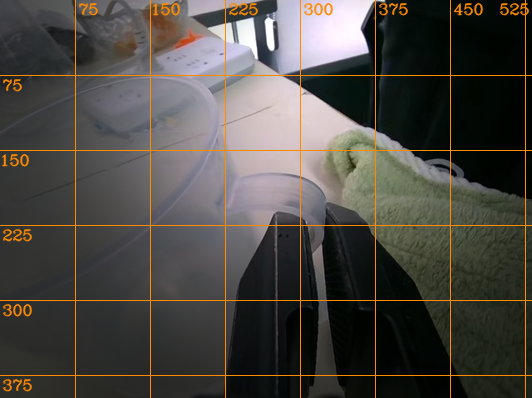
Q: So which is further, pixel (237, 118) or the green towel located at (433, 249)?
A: pixel (237, 118)
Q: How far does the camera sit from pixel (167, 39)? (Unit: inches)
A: 18.8 in
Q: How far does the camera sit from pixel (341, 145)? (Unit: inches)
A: 8.4 in
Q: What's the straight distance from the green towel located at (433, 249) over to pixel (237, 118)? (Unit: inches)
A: 9.2 in
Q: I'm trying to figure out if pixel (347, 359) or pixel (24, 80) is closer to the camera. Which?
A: pixel (347, 359)
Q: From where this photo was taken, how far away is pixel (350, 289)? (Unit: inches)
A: 2.4 in
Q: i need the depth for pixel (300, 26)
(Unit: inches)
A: 32.5 in
